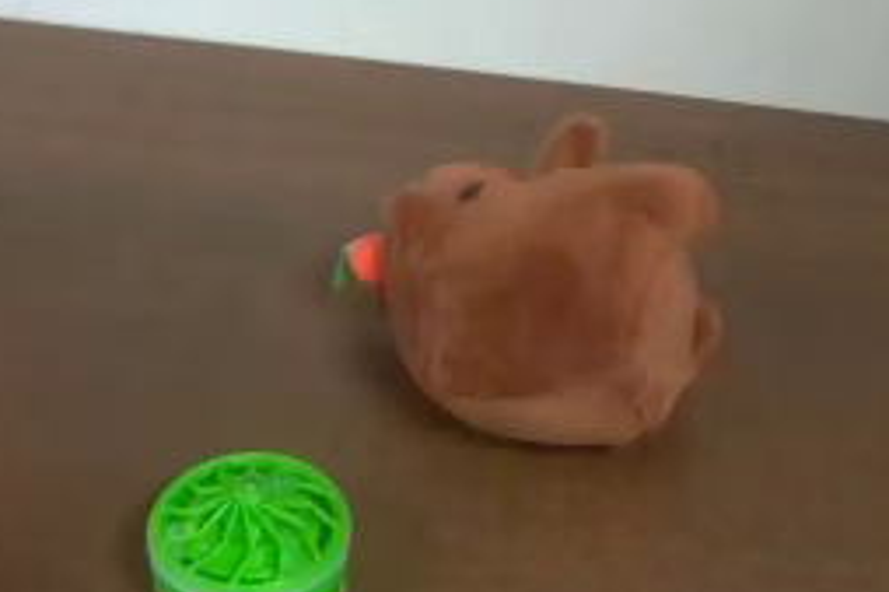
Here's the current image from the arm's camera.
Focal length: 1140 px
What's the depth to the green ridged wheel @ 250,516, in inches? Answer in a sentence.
The green ridged wheel @ 250,516 has a depth from the camera of 11.7 in.
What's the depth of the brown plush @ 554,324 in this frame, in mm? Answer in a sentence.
The depth of the brown plush @ 554,324 is 340 mm.
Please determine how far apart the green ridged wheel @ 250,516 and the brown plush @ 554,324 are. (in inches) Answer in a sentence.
The green ridged wheel @ 250,516 and the brown plush @ 554,324 sit about 4.1 in from each other.
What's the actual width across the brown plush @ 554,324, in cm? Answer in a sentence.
A gripper closing on the brown plush @ 554,324 needs an opening of about 9.9 cm.
